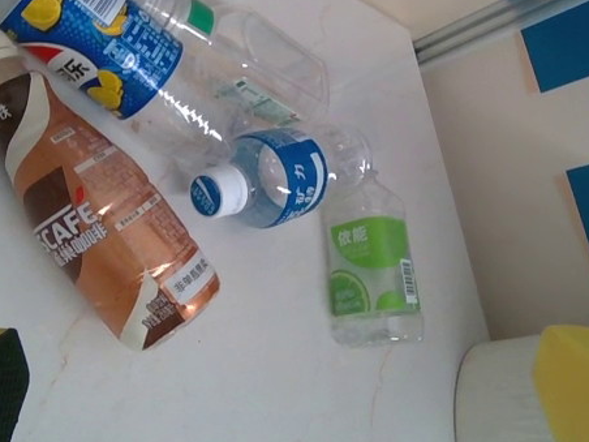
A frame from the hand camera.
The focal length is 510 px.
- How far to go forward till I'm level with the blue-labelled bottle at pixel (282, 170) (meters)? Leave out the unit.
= 0.215
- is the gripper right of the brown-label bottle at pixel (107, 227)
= yes
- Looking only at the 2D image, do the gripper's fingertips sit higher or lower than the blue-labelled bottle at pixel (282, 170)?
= lower
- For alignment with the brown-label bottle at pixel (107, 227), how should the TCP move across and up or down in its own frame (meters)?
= left 0.073; down 0.050
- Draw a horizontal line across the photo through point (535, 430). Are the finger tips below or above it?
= above
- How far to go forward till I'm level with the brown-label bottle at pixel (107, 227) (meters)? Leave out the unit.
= 0.119
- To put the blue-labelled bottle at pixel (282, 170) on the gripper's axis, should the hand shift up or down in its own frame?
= down
